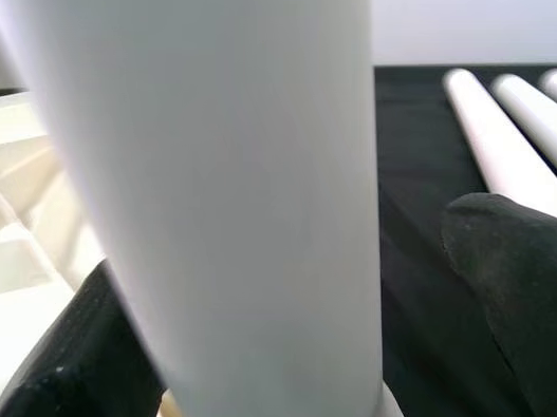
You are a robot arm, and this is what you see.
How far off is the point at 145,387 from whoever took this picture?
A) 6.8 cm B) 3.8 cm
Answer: A
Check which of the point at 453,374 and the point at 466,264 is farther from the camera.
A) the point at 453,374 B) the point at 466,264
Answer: A
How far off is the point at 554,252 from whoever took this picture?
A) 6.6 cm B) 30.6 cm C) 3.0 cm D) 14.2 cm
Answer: A
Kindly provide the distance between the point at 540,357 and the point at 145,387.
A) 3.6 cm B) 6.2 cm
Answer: B
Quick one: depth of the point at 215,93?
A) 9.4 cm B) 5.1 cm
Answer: B
